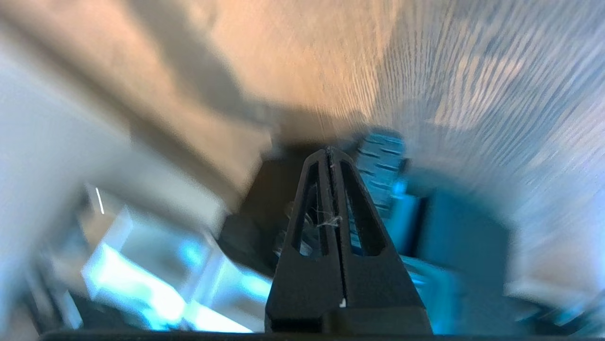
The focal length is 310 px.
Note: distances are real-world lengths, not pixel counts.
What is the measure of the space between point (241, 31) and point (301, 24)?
0.082 metres

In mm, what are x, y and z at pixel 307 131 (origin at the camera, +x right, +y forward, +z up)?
(7, 525, 73)

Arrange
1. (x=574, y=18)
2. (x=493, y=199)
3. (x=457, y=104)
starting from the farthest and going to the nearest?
1. (x=493, y=199)
2. (x=457, y=104)
3. (x=574, y=18)

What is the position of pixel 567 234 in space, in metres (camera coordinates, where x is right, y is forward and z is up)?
(0.440, 0.503, -0.100)

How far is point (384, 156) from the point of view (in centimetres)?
39.0

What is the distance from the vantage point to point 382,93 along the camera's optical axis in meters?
0.366

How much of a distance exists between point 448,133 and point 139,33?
1.458 feet

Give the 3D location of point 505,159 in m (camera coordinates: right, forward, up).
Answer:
(0.261, 0.391, 0.019)

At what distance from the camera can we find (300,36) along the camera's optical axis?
32.4cm

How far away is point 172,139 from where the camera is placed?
32.32 inches

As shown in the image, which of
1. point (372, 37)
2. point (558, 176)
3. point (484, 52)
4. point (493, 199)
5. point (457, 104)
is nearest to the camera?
point (484, 52)

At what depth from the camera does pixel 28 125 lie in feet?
1.750

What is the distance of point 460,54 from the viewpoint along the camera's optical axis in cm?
27.3

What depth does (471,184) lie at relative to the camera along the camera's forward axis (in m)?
0.483

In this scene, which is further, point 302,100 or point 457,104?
point 302,100

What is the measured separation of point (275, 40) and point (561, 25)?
25.5 cm

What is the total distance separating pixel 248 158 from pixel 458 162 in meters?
0.514

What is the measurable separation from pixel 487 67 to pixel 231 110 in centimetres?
41.8

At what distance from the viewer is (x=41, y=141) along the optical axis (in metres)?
0.557

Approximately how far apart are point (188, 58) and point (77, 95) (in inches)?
12.13

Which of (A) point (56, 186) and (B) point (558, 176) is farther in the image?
(A) point (56, 186)

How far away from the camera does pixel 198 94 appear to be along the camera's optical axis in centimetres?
55.3

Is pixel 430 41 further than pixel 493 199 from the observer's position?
No
